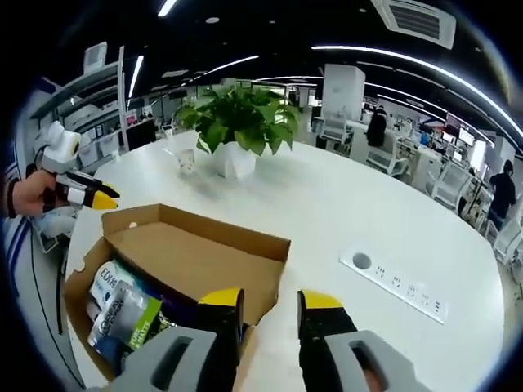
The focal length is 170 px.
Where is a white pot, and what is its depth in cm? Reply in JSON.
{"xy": [234, 162], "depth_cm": 51.2}
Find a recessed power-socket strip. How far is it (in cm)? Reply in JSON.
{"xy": [395, 282], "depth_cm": 24.6}
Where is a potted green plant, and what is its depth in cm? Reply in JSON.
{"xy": [239, 120], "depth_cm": 41.3}
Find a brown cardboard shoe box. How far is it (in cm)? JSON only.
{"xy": [198, 255], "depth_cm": 24.0}
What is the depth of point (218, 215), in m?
0.393
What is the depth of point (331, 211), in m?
0.421
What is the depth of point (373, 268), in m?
0.277
